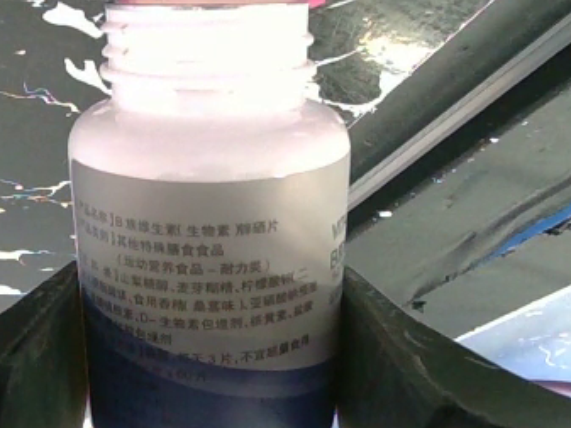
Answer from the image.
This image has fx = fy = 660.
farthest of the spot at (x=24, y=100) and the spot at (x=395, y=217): the spot at (x=395, y=217)
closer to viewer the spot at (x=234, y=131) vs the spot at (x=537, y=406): the spot at (x=537, y=406)
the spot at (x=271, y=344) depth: 4.4 in
